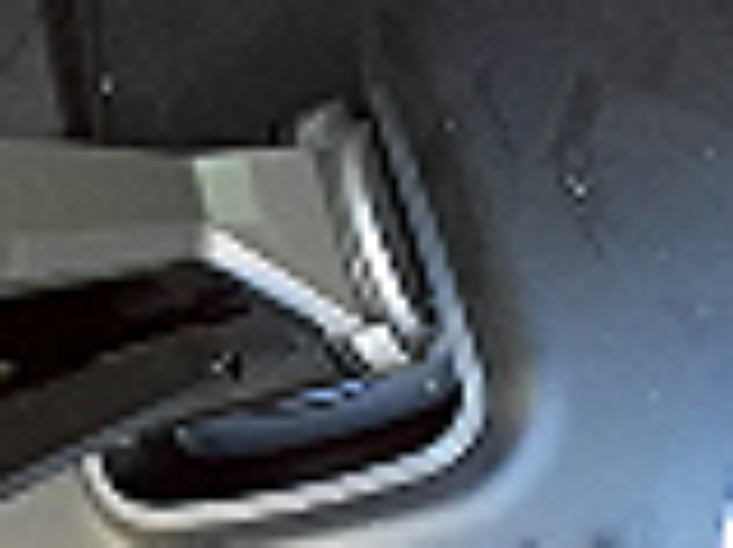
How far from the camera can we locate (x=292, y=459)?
44.0 centimetres

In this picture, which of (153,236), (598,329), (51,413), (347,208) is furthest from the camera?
(598,329)

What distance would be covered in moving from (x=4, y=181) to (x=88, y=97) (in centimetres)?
35.2

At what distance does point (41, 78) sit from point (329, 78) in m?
0.18

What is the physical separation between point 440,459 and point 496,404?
41mm

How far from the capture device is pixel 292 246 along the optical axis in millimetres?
289

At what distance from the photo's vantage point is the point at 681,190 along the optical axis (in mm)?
374

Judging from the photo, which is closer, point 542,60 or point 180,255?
point 180,255

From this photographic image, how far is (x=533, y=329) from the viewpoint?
0.39 m

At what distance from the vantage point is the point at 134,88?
489 millimetres

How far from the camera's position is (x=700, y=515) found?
0.37m

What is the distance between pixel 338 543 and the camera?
1.364 ft

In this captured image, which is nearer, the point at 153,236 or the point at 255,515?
the point at 153,236

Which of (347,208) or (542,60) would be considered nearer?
(347,208)

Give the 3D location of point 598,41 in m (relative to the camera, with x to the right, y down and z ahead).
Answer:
(0.109, -0.110, 0.385)

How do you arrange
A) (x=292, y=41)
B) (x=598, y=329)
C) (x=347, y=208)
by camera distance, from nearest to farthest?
(x=347, y=208), (x=598, y=329), (x=292, y=41)

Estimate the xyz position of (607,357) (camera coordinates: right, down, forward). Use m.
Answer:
(0.110, 0.038, 0.382)

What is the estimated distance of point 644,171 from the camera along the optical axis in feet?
1.24

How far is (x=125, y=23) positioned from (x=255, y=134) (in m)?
0.13

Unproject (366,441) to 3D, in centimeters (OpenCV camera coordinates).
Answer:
(-0.1, 8.7, 43.3)

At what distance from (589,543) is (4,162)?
0.32 m

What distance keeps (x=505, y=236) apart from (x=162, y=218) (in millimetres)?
211

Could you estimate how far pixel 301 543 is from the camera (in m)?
0.42
